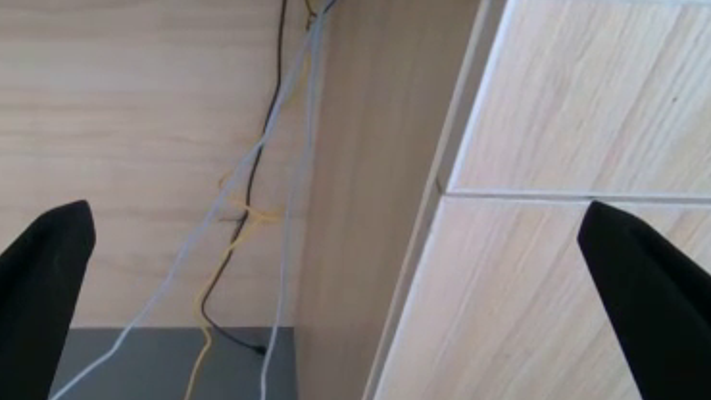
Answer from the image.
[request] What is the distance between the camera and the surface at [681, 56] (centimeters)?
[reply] 36.5 cm
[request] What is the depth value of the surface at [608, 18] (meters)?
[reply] 0.341 m
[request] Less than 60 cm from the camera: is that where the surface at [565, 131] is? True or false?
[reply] true
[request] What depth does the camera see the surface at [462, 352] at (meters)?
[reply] 0.553 m
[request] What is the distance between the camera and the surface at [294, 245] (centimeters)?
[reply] 112.2 cm
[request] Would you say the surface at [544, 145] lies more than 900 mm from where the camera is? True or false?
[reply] false
